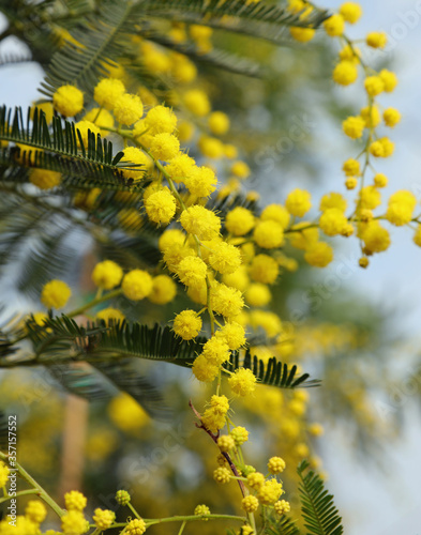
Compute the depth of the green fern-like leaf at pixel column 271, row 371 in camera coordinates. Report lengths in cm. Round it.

28 cm

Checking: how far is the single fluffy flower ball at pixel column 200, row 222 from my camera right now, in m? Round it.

0.26 m

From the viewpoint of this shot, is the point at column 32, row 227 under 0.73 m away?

yes

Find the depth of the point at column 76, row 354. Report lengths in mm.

308 mm

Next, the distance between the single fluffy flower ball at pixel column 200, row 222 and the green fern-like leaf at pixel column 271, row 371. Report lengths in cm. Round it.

5 cm

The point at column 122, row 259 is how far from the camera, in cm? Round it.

36 cm

